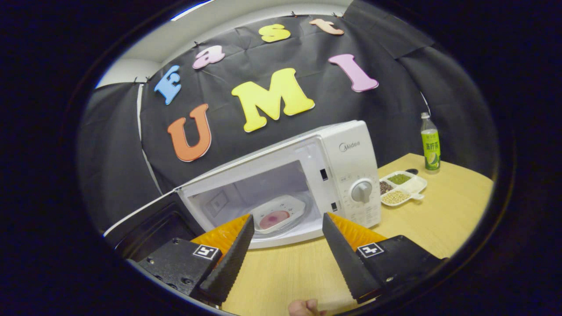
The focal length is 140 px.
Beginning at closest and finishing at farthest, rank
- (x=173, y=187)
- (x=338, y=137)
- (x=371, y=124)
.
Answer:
(x=338, y=137), (x=371, y=124), (x=173, y=187)

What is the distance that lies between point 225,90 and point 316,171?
24.81 inches

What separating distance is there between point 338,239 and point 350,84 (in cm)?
66.5

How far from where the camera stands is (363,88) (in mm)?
474

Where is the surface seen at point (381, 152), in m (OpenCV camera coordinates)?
(0.469, -0.045, 0.532)

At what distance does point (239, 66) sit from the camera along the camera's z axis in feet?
1.758

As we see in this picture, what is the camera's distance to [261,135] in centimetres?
57.6

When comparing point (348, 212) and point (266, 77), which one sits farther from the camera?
point (266, 77)

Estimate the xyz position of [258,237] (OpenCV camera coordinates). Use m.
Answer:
(-0.050, 0.196, 0.271)

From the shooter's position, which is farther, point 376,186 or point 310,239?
point 310,239

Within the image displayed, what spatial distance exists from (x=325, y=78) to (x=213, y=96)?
1.755 ft

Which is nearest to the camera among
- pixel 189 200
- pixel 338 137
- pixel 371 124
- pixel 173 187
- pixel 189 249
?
pixel 189 249

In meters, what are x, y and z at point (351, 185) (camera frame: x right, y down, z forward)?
(0.099, 0.039, 0.176)

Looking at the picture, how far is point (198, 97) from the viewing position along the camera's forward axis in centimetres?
56.2

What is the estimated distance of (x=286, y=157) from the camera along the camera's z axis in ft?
0.618

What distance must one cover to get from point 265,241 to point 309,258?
10.1 centimetres

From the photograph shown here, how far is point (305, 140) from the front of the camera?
179 millimetres

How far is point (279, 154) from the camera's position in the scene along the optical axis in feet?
0.619

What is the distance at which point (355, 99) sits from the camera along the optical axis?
19.61 inches

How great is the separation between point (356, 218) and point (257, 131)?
1.669ft

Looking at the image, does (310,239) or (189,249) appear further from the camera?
(310,239)

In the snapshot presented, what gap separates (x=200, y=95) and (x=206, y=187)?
2.038ft

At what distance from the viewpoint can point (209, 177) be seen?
20.6cm
